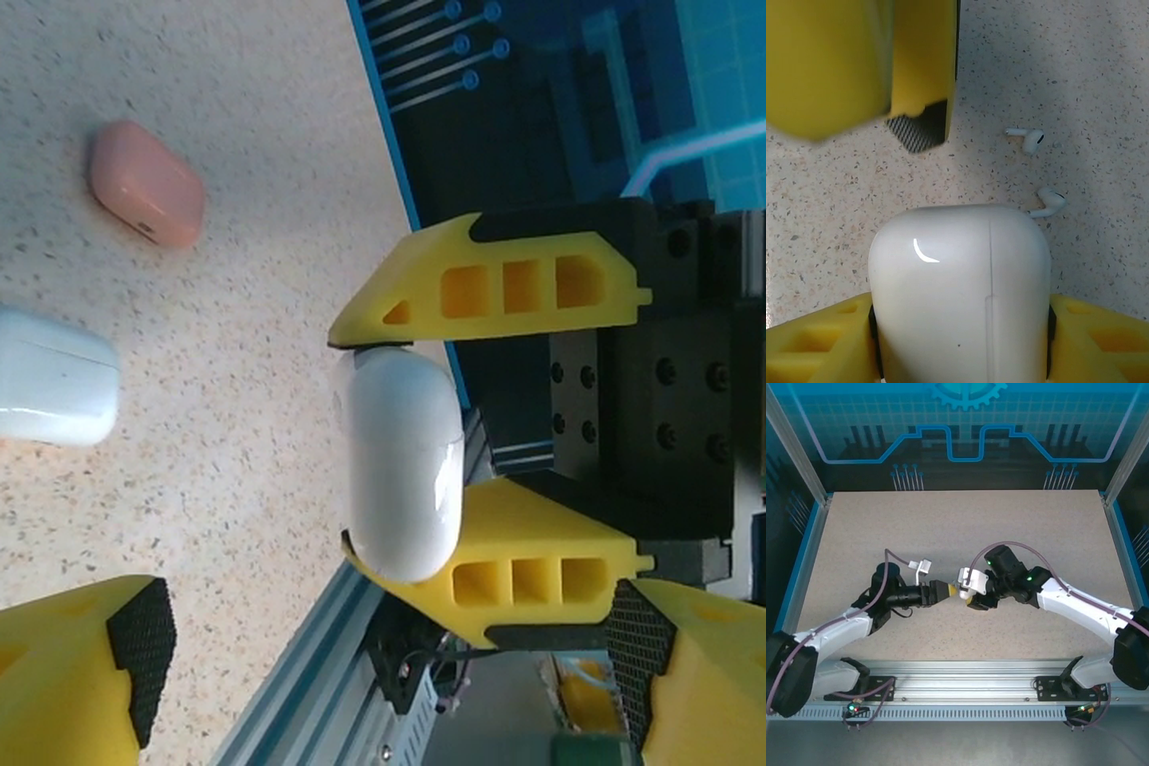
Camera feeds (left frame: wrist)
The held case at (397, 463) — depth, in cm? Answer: 10.7cm
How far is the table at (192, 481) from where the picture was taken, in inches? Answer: 11.6in
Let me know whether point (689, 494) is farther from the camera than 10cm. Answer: yep
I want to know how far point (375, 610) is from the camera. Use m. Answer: 0.432m
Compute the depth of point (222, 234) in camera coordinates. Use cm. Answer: 35.3cm
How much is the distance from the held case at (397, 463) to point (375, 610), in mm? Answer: 355mm
